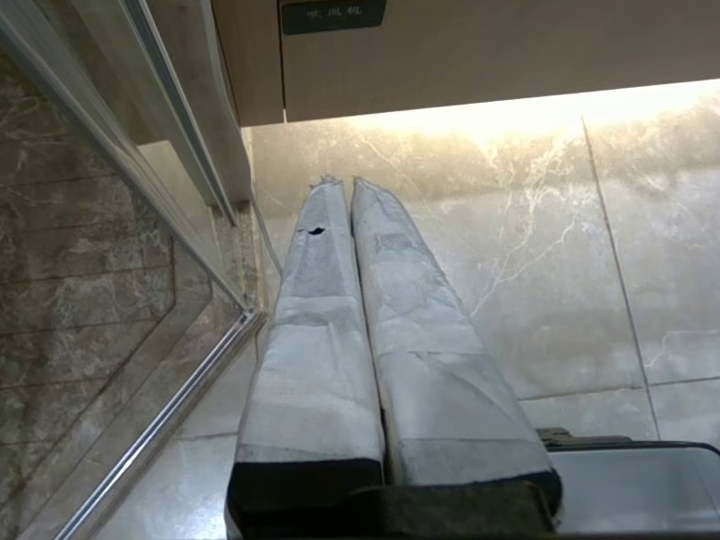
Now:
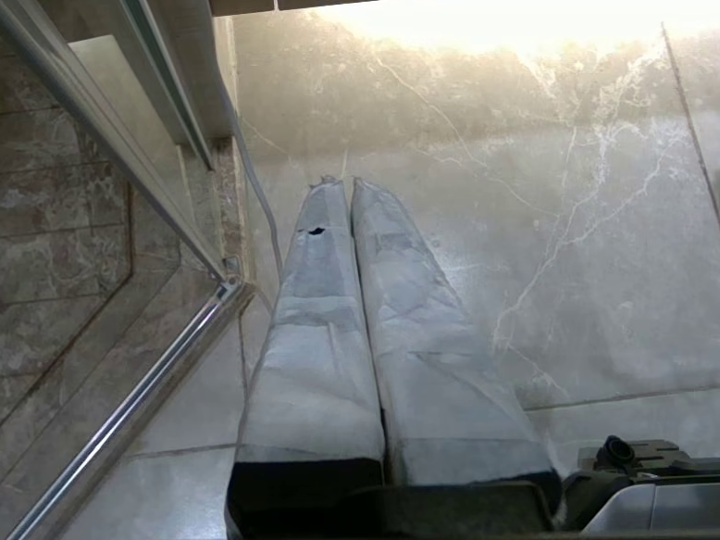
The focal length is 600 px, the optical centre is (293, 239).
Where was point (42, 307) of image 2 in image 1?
[108, 328]
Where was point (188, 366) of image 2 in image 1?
[217, 373]
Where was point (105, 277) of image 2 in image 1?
[155, 306]
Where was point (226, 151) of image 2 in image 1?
[245, 211]
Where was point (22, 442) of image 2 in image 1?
[96, 429]
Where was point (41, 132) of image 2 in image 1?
[103, 194]
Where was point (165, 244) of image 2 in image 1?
[199, 281]
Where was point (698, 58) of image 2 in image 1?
[606, 137]
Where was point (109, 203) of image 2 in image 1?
[157, 250]
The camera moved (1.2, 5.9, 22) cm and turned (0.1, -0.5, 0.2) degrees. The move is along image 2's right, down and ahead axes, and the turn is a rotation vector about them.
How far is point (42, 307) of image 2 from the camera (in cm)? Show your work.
Same point in image 1: (108, 328)
Lens distortion: small
With the camera's turn undone = (108, 328) rotated by (-0.1, 0.5, -0.2) degrees = (114, 329)
Disparity in x = 114 − 42 = 72 px
Pixels from centre = 114 − 293 = -179 px
Depth = (focal length × move right − pixels from centre × move ahead) / disparity = (600 × 1.2 − (-179) × 22) / 72 = (720 − (-3938)) / 72 = 4658 / 72 = 64.7 cm
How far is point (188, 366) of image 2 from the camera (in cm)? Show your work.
Same point in image 1: (217, 373)
Lens distortion: small
With the camera's turn undone = (217, 373) rotated by (-0.1, 0.5, -0.2) degrees = (223, 374)
Disparity in x = 223 − 188 = 35 px
Pixels from centre = 223 − 293 = -70 px
Depth = (focal length × move right − pixels from centre × move ahead) / disparity = (600 × 1.2 − (-70) × 22) / 35 = (720 − (-1540)) / 35 = 2260 / 35 = 64.6 cm
